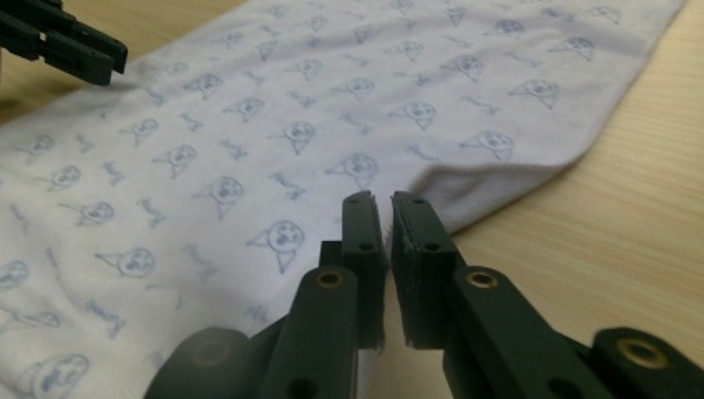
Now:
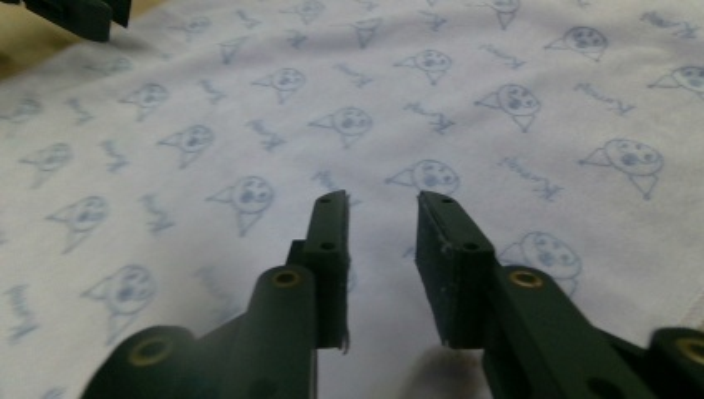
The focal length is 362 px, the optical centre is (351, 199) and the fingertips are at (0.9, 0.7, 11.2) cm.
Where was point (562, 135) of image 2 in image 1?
[497, 81]
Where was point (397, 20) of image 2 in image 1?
[382, 25]
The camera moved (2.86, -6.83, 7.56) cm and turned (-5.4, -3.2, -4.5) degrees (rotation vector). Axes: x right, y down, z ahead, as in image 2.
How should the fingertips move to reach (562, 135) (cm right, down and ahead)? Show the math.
Match in image 1: (497, 81)
Lens distortion: small
Without the rotation = (497, 81) rotated by (5.4, 3.2, 4.5) degrees = (538, 52)
Shift in y = 52 - 135 = -83 px
Pixels from centre = 52 - 199 = -147 px
Depth = (focal length · move down - pixels from centre · move ahead) / shift = (362 · (-6.83) - (-147) · 7.56) / (-83) = (-2472.46 - (-1111.32)) / (-83) = -1361.14 / (-83) = 16.4 cm
Right of the camera = (x - centre x) · depth / focal length = (562 - 351) · 16.4 / 362 = 9.6 cm
Down from the camera = (y - centre y) · depth / focal length = (135 - 199) · 16.4 / 362 = -2.9 cm
From the fingertips = (right, down, depth) - fingertips = (9.6, -2.9, 16.4) - (0.9, 0.7, 11.2) = (8.7, -3.6, 5.2) cm
If I closed now, would that point be between the fingertips? no
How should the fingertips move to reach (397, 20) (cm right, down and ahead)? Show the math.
Match in image 1: (382, 25)
Lens distortion: small
Without the rotation = (382, 25) rotated by (5.4, 3.2, 4.5) degrees = (420, -17)
Shift in y = -17 - 20 = -37 px
Pixels from centre = -17 - 199 = -216 px
Depth = (focal length · move down - pixels from centre · move ahead) / shift = (362 · (-6.83) - (-216) · 7.56) / (-37) = (-2472.46 - (-1632.96)) / (-37) = -839.5 / (-37) = 22.7 cm
Right of the camera = (x - centre x) · depth / focal length = (397 - 351) · 22.7 / 362 = 2.9 cm
Down from the camera = (y - centre y) · depth / focal length = (20 - 199) · 22.7 / 362 = -11.2 cm
From the fingertips = (right, down, depth) - fingertips = (2.9, -11.2, 22.7) - (0.9, 0.7, 11.2) = (2.0, -11.9, 11.5) cm
If I closed now, would that point be between the fingertips? no
